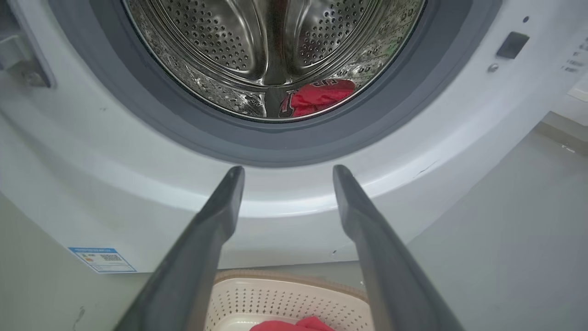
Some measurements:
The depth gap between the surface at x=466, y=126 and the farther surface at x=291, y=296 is 109 mm.
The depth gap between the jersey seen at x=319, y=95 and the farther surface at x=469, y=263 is 204 mm.
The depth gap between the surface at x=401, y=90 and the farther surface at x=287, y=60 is 335 mm.
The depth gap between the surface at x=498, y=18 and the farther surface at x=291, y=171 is 107 mm.
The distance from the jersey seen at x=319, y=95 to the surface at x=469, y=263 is 587 mm.
